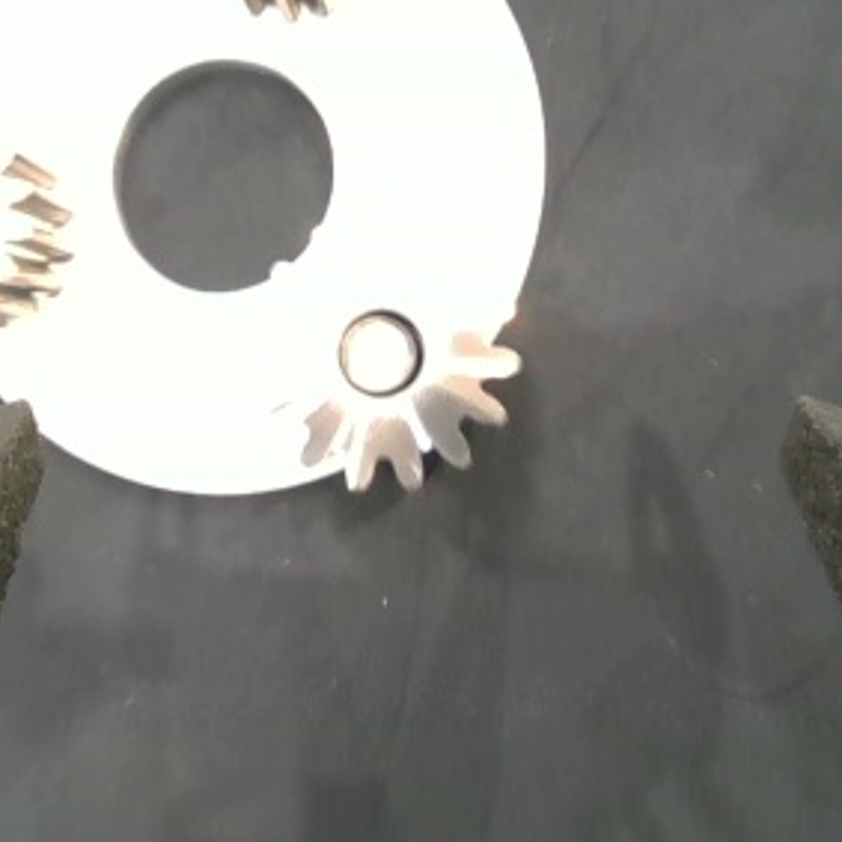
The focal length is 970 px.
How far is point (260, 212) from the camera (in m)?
0.216
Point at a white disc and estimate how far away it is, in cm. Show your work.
Location: (168, 373)
Edge pixels: (232, 1), (232, 492)
Size in pixels = 492 − 1 = 491 px
Physical size ≈ 10.6 cm
Depth = focal length × physical size / size in pixels = 970 × 10.6 / 491 = 20.9 cm
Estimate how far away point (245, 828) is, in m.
0.228
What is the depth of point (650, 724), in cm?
21.4
